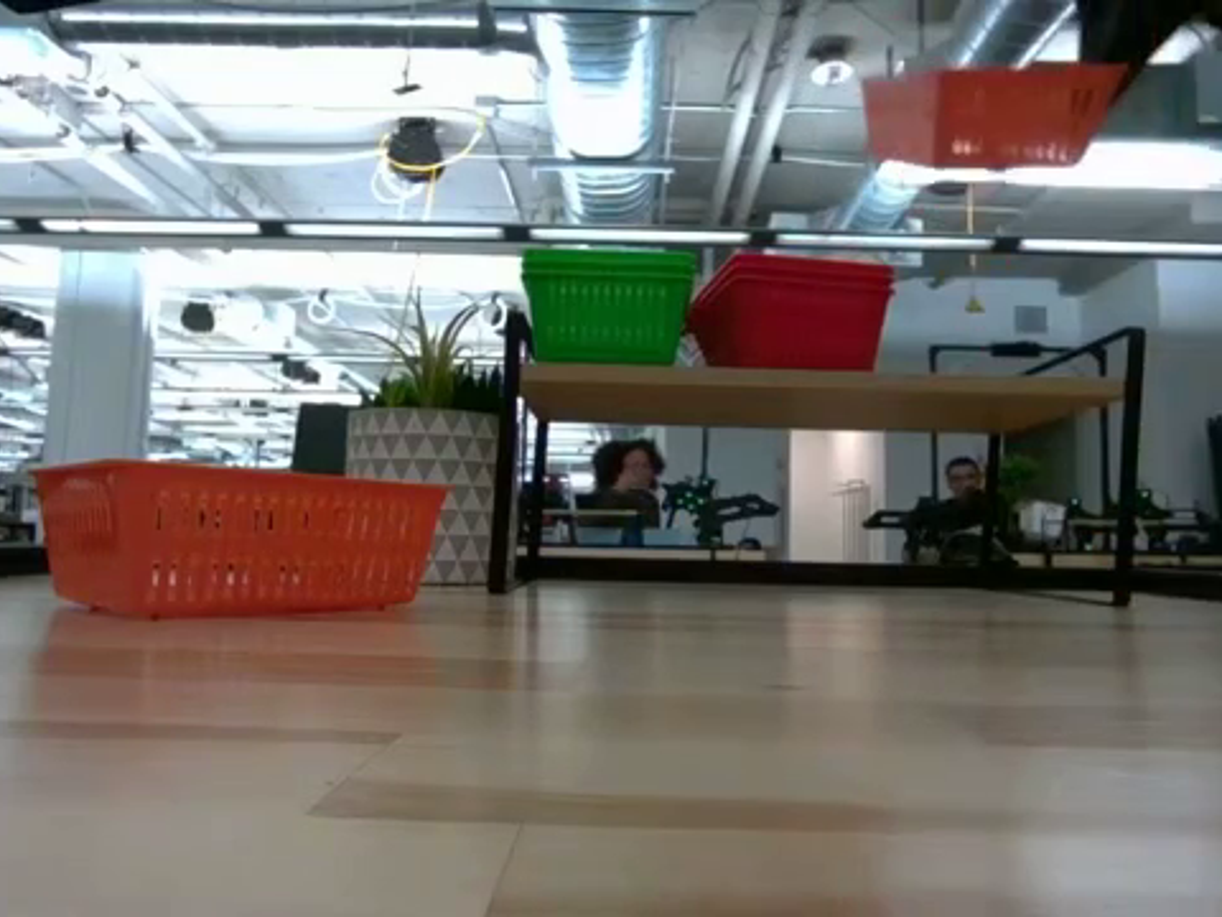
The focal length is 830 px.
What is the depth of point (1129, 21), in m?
0.452
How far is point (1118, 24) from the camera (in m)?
0.453
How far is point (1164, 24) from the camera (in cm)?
45.3
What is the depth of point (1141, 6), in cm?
44.7
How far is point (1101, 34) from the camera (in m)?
0.468
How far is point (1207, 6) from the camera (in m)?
0.447
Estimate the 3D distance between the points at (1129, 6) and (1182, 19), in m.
0.032
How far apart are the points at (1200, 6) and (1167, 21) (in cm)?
1.7
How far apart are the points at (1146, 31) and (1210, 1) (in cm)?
3.0
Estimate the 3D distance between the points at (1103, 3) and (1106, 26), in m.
0.018
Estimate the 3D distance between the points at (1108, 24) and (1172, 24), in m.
0.032
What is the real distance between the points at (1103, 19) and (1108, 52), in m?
0.024
